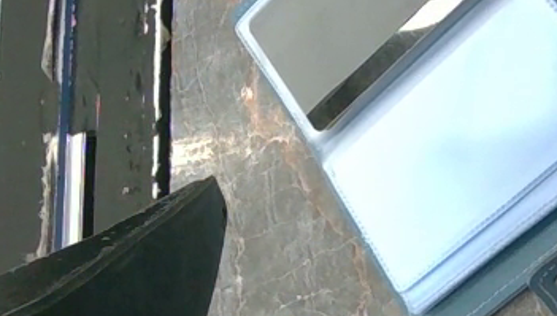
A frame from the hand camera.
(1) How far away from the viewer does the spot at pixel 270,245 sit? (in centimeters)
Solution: 26.7 centimeters
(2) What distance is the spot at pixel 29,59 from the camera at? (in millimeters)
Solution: 371 millimeters
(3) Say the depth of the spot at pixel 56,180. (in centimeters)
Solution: 34.6 centimeters
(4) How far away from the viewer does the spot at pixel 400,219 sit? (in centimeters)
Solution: 22.0 centimeters
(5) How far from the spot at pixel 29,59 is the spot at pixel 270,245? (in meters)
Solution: 0.178 meters
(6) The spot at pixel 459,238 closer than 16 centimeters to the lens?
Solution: no
